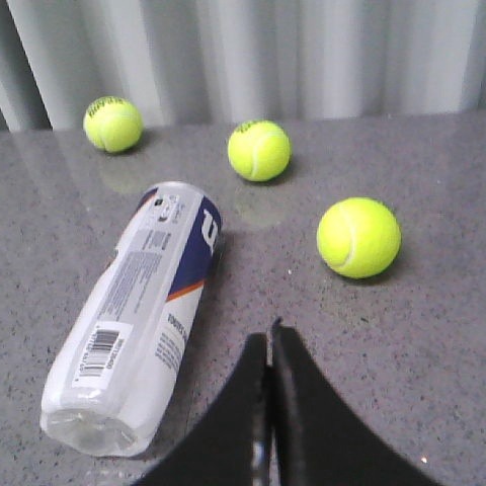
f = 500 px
[request] The length of the can is what, in meters? Digits only.
[reply] 0.215
[request] Jaw opening for the can, in meters? Digits only.
[reply] 0.071
[request] Where along the depth axis is the can, counting from the camera, in meters? Digits only.
[reply] 0.282
